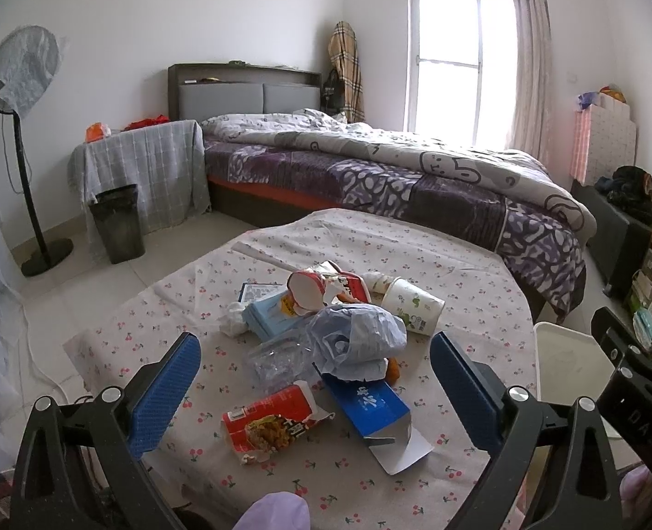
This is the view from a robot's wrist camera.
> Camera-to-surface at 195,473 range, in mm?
Roughly 194 millimeters.
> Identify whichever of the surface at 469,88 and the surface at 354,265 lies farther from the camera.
I'd go with the surface at 469,88.
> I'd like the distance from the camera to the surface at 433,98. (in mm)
Somewhere near 2323 millimeters.
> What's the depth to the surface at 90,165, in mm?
I'd say 846 millimeters.
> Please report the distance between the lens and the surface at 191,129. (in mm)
1225 millimeters.
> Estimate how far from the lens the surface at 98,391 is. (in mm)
It's 260 millimeters away.
